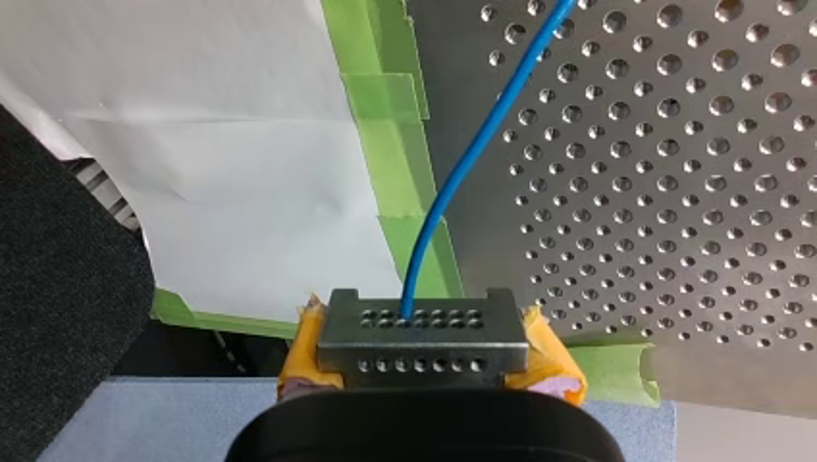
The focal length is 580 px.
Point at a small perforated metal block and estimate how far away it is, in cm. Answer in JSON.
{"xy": [449, 349], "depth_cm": 11.4}
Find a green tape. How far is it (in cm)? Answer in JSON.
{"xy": [607, 362], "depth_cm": 36.4}
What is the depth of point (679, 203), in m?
0.278
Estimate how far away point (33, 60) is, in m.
0.396
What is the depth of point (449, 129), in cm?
29.4
